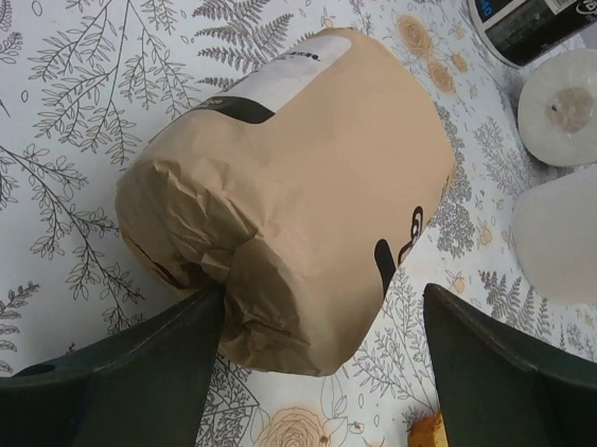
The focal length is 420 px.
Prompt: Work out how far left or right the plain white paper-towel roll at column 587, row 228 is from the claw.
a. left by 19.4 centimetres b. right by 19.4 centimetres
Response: b

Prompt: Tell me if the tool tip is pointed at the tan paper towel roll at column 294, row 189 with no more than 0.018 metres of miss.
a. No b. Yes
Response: a

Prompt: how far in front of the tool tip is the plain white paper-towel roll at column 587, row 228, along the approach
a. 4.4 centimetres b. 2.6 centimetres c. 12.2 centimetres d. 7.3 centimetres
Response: c

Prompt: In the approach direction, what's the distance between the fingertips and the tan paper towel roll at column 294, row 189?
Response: 0.8 centimetres.

